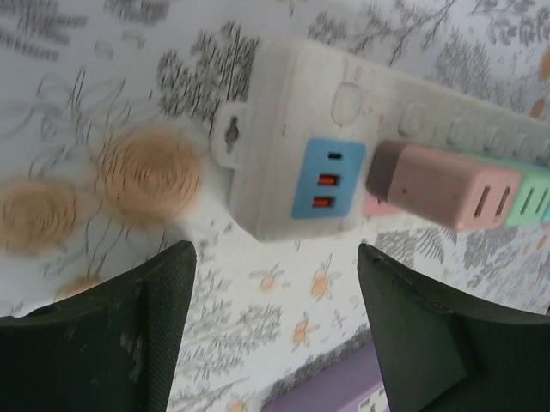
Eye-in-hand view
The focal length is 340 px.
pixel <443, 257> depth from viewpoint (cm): 29.1
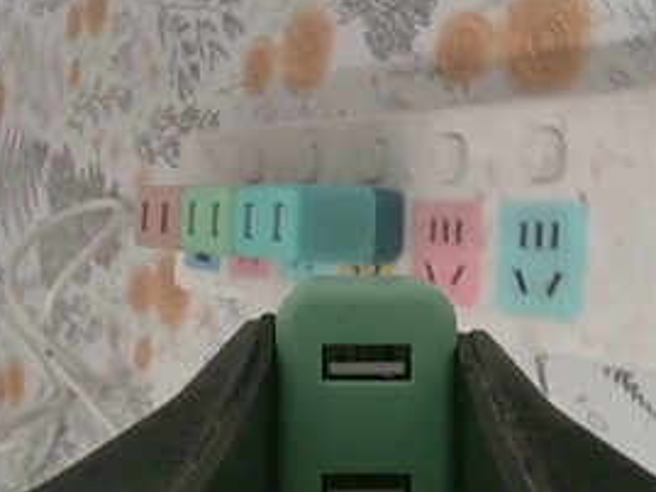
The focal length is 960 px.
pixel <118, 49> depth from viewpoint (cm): 61.9
